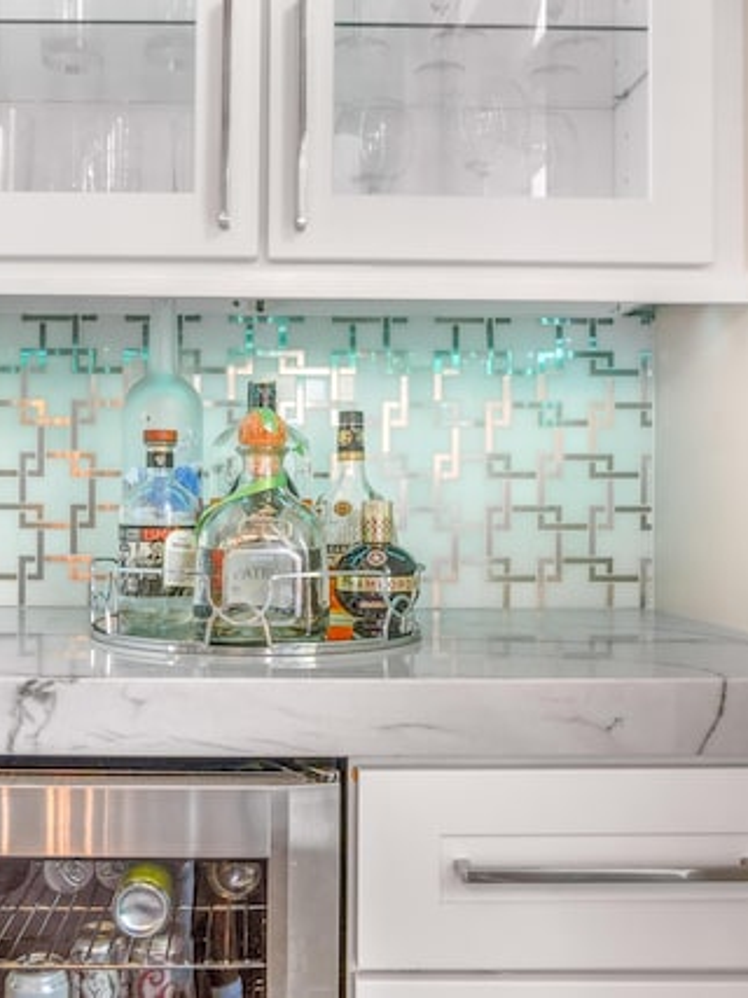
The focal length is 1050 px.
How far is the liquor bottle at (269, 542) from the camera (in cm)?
113.0
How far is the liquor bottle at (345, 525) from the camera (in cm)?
132.5
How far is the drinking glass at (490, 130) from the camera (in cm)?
128.0
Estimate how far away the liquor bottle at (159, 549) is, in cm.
126.1
